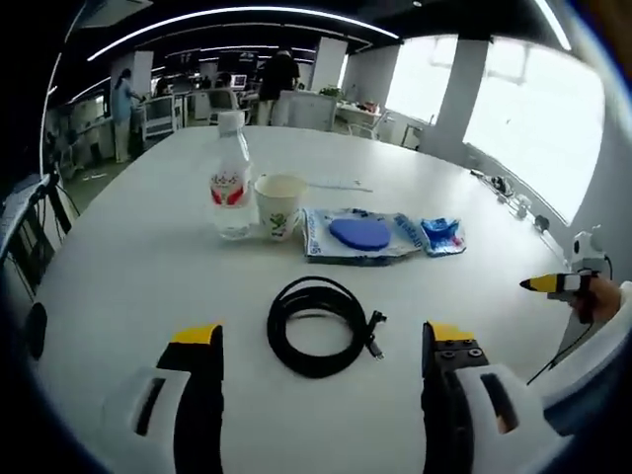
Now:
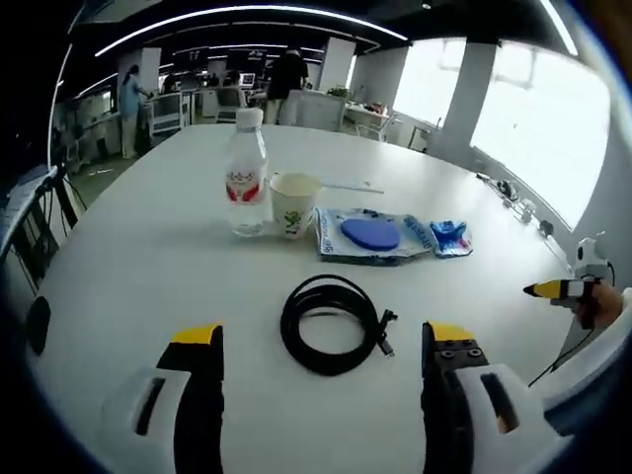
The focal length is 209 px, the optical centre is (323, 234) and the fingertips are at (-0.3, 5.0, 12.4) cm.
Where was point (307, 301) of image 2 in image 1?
[294, 303]
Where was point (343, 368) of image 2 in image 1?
[330, 371]
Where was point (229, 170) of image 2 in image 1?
[214, 173]
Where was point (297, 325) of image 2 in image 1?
[284, 327]
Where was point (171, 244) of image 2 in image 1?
[161, 248]
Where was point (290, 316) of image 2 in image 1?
[277, 318]
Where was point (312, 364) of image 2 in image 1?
[298, 367]
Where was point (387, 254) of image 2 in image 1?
[377, 254]
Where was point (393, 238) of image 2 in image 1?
[383, 237]
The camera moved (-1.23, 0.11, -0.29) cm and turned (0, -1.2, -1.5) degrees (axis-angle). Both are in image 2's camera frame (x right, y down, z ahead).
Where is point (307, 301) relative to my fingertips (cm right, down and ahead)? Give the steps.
In image 1: (294, 303)
Lens distortion: too large to triangulate
Estimated depth: about 22.4 cm
Right of the camera: about -1.7 cm
Down from the camera: about 7.4 cm
Offset = (right, down, depth) - fingertips = (-1.7, 7.4, 22.4) - (-0.3, 5.0, 12.4) = (-1.4, 2.4, 10.0) cm
If I closed now, would that point be between the fingertips? no
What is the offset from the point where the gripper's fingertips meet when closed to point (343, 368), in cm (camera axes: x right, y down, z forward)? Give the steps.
In image 1: (330, 371)
Lens distortion: too large to triangulate
Estimated depth: about 17.3 cm
Right of the camera: about 1.9 cm
Down from the camera: about 13.1 cm
Offset = (right, down, depth) - fingertips = (1.9, 13.1, 17.3) - (-0.3, 5.0, 12.4) = (2.2, 8.1, 4.9) cm
If I closed now, would that point be between the fingertips? no
